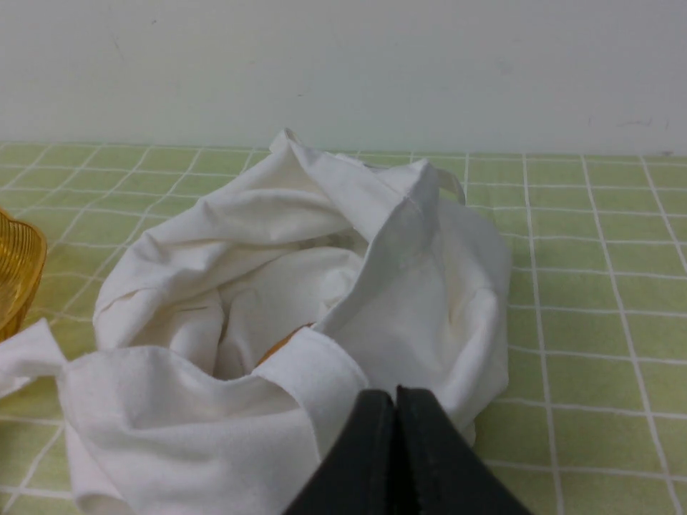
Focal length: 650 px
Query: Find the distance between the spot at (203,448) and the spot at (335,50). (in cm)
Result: About 40 cm apart.
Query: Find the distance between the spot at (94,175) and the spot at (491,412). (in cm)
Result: About 42 cm apart.
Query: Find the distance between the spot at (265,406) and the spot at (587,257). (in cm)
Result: About 27 cm apart.
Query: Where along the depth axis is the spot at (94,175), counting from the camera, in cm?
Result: The depth is 58 cm.
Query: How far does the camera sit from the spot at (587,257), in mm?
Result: Roughly 423 mm from the viewpoint.
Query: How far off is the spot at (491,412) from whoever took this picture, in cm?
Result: 32 cm from the camera.
